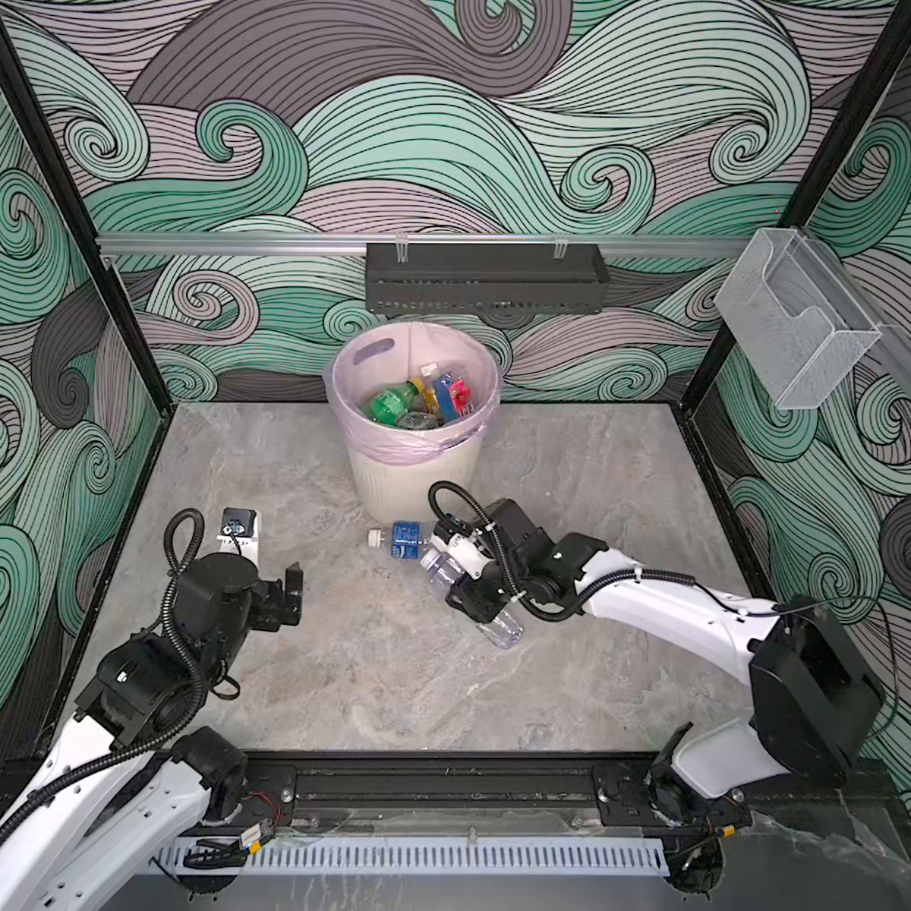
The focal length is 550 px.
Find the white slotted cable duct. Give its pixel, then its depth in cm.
(591, 856), 70.9 cm
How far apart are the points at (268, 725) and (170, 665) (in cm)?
39.7
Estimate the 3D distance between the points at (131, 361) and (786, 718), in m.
1.184
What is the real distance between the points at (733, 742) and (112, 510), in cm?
104.5
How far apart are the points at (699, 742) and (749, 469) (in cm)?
64.8
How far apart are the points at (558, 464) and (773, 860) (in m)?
0.671
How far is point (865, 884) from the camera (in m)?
0.696
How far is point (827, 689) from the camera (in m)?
0.454
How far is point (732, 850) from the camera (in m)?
0.710
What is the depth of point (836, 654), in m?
0.445
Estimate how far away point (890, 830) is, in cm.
72.3
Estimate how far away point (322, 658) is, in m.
0.874
